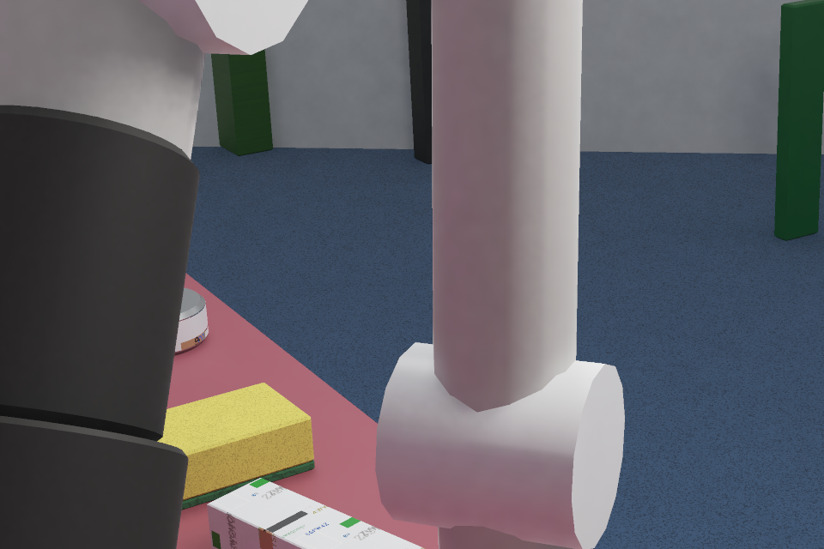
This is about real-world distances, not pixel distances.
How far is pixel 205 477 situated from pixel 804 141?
7.914 feet

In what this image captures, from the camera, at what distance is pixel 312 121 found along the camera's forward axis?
413.8 centimetres

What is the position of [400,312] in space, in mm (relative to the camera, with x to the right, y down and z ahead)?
(-22, 73, 3016)

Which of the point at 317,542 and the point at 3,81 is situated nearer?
the point at 3,81

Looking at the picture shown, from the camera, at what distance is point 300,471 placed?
3.557ft

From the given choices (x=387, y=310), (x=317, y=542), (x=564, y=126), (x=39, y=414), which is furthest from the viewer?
(x=387, y=310)

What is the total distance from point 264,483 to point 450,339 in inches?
13.80

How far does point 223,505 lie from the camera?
0.964 meters

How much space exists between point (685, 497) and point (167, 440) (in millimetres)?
1361

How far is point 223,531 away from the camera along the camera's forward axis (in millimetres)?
964

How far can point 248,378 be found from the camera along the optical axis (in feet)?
4.079

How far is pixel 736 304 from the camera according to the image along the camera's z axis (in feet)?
9.745

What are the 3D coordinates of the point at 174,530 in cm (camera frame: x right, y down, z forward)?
(-5.8, 6.2, 38.3)

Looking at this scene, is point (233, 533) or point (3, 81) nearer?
point (3, 81)

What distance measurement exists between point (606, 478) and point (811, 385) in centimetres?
199.6

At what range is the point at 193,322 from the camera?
1.295 meters

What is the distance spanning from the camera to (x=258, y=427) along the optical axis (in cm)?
106.4

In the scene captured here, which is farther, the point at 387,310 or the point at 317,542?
the point at 387,310

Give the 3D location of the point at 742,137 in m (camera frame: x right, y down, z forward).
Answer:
(0.818, -0.338, 3.899)

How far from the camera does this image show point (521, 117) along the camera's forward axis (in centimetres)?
63.8

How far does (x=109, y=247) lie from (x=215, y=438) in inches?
27.25

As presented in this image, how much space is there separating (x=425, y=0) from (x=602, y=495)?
3.215 metres

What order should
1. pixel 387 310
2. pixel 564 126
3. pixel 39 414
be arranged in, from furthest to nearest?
pixel 387 310
pixel 564 126
pixel 39 414
